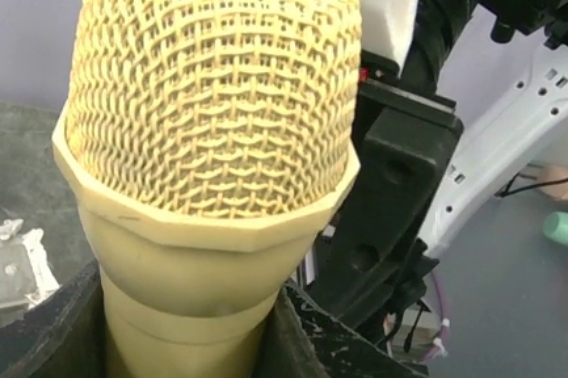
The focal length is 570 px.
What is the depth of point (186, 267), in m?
0.082
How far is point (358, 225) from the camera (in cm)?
17.2
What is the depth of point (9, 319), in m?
0.261
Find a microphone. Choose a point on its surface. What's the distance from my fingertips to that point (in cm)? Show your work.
Where the fingertips would meet: pixel (190, 271), depth: about 14.9 cm
Microphone: pixel (205, 155), depth: about 7.4 cm
Ahead = object depth - fingertip depth = 7.4 - 14.9 = -7.5 cm
Right of the fingertips: about 0.5 cm
Down from the fingertips: about -2.4 cm
Straight-line distance = sqrt(ahead^2 + right^2 + down^2) = sqrt((-7.5)^2 + 0.5^2 + (-2.4)^2) = 7.9 cm
